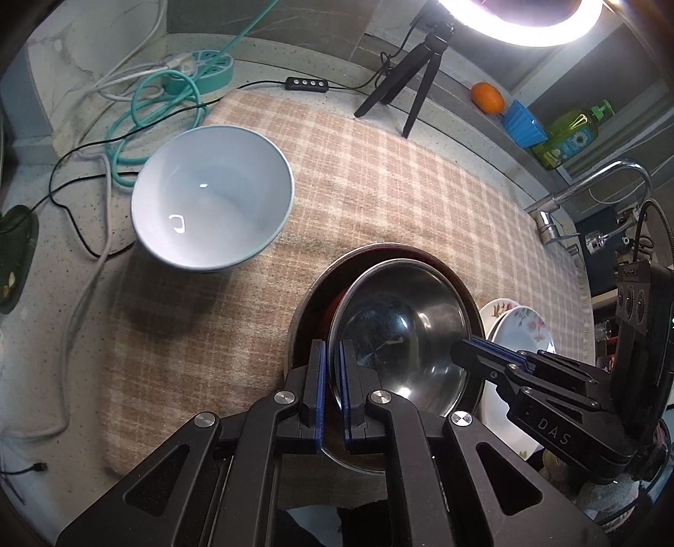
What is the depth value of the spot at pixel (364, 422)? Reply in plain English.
It's 72 millimeters away.
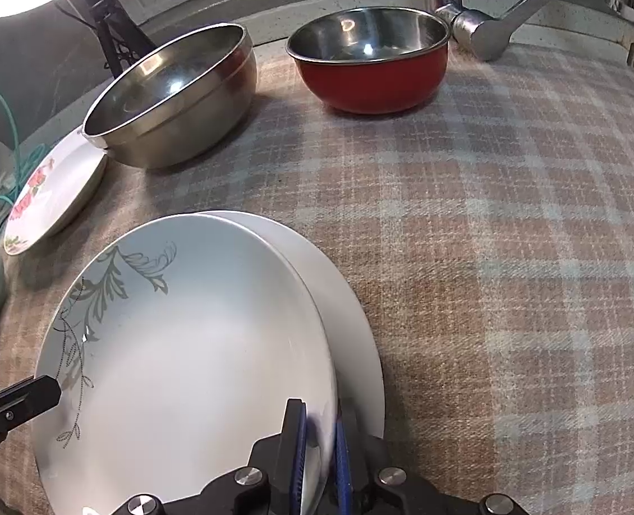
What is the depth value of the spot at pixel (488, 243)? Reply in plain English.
It's 167 millimeters away.
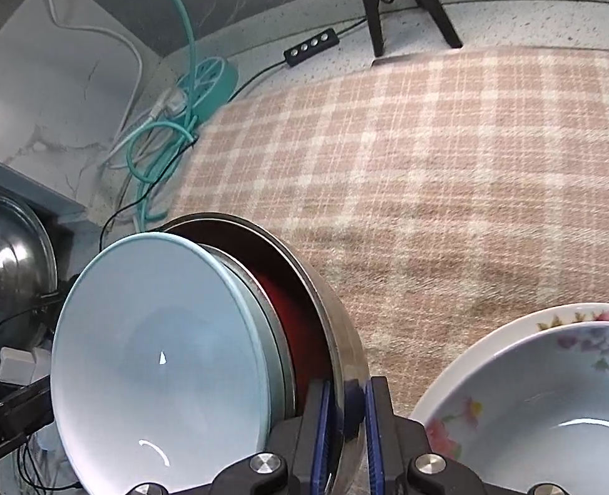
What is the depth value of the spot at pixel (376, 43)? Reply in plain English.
It's 366 millimeters away.
